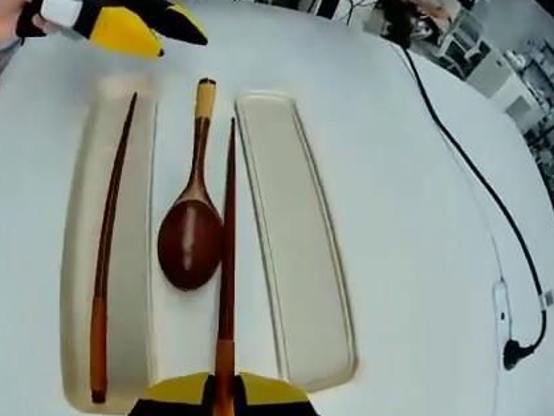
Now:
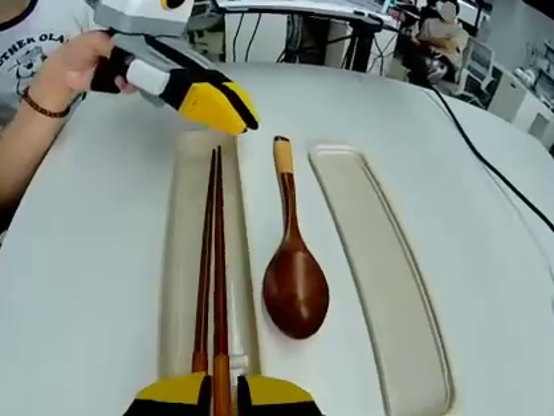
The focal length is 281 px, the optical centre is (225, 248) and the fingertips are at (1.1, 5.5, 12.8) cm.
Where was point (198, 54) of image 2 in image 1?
out of view
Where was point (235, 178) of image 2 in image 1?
[150, 120]
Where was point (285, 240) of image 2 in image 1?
[188, 187]
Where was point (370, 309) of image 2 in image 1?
[273, 268]
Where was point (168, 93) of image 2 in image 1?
[81, 23]
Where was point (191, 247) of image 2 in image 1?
[98, 192]
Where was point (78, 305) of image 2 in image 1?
[0, 255]
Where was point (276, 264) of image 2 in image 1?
[174, 211]
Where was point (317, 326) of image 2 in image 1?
[205, 279]
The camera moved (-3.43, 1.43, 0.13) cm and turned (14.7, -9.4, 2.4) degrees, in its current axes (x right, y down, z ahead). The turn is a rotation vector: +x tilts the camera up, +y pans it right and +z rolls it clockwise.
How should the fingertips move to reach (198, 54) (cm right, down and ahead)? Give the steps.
Same point in image 1: out of view, so can't triangulate
Estimated depth ≈ 21.5 cm
Right of the camera ≈ -2.6 cm
Down from the camera ≈ -18.0 cm
From the fingertips = (right, down, depth) - fingertips = (-2.6, -18.0, 21.5) - (1.1, 5.5, 12.8) = (-3.7, -23.5, 8.7) cm
Between the fingers? no
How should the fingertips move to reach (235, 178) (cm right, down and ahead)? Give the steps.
Same point in image 1: (150, 120)
Lens distortion: too large to triangulate
Estimated depth ≈ 22.3 cm
Right of the camera = (x - centre x) × depth / focal length = (235 - 225) × 22.3 / 281 = 0.8 cm
Down from the camera = (y - centre y) × depth / focal length = (178 - 248) × 22.3 / 281 = -5.6 cm
From the fingertips = (right, down, depth) - fingertips = (0.8, -5.6, 22.3) - (1.1, 5.5, 12.8) = (-0.3, -11.1, 9.5) cm
Between the fingers? no
